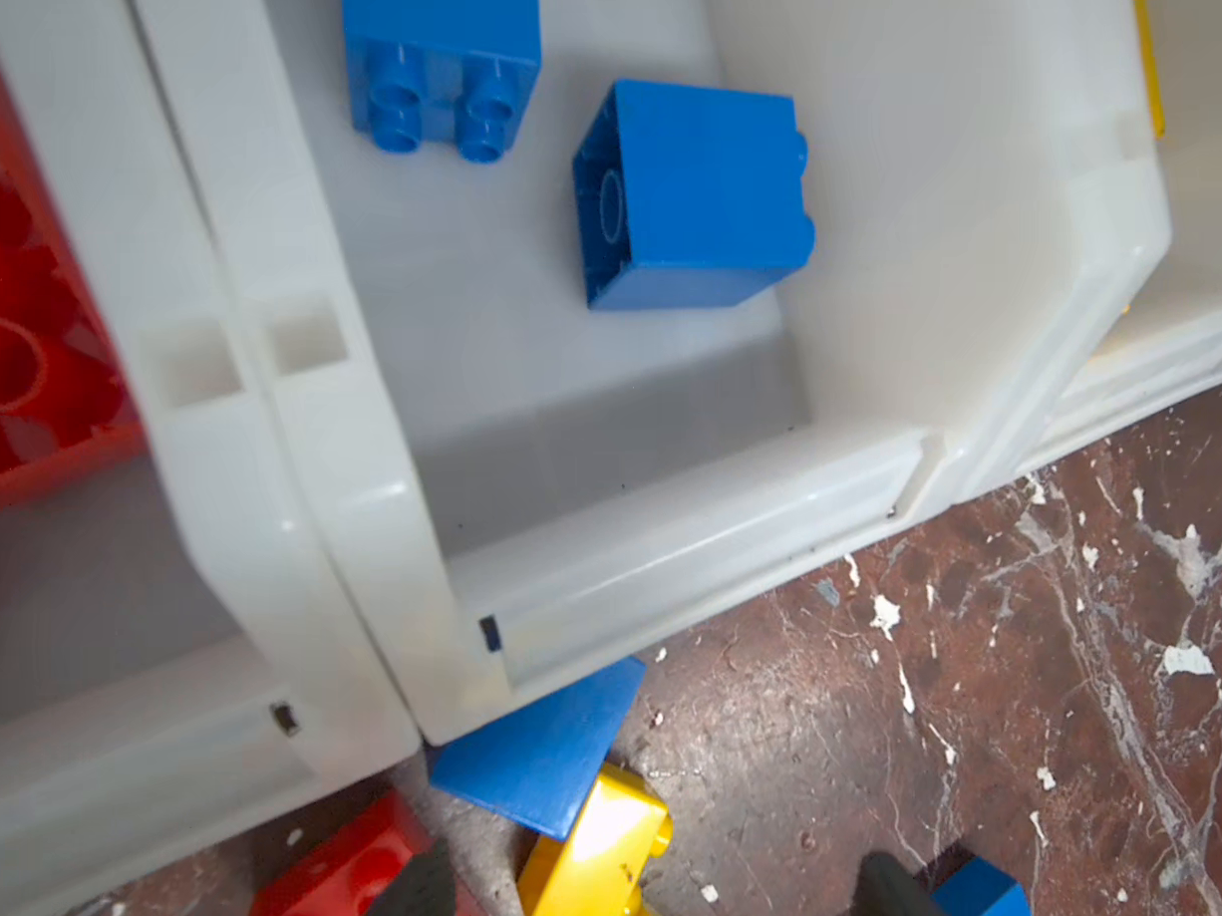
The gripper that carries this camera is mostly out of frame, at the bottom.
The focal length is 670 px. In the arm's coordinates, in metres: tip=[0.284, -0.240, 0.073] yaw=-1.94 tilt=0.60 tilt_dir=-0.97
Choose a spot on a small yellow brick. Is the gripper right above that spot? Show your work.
Small yellow brick: pixel (580, 895)
Where the gripper would land: (562, 774)
Offset right in the image ≈ 0.004 m
Offset up in the image ≈ -0.025 m
Image right, in the arm's axes = (cos(yaw), sin(yaw)) = (cos(-1.94), sin(-1.94)) = (-0.361, -0.933)
Image up, in the arm's axes = (-sin(yaw), cos(yaw)) = (0.933, -0.361)
Move = offset right × image right + offset up × image up = 0.004 × (-0.361, -0.933) + (-0.025) × (0.933, -0.361) = (-0.025, 0.005) m
New position = tip + move = (0.284, -0.240) + (-0.025, 0.005) = (0.259, -0.235) m
Distance to move = √((-0.025)² + 0.005²) = 0.025 m
Lined up (within 0.02 m)? 0.025 ≥ 0.02, so no
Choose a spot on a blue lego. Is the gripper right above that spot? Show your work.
Blue lego: pixel (693, 226)
Where the gripper would land: (562, 774)
Offset right in the image ≈ 0.020 m
Offset up in the image ≈ 0.101 m
Image right, in the arm's axes = (cos(yaw), sin(yaw)) = (cos(-1.94), sin(-1.94)) = (-0.361, -0.933)
Image up, in the arm's axes = (-sin(yaw), cos(yaw)) = (0.933, -0.361)
Move = offset right × image right + offset up × image up = 0.020 × (-0.361, -0.933) + 0.101 × (0.933, -0.361) = (0.087, -0.055) m
New position = tip + move = (0.284, -0.240) + (0.087, -0.055) = (0.371, -0.295) m
Distance to move = √(0.087² + (-0.055)²) = 0.103 m
Lined up (within 0.02 m)? 0.103 ≥ 0.02, so no
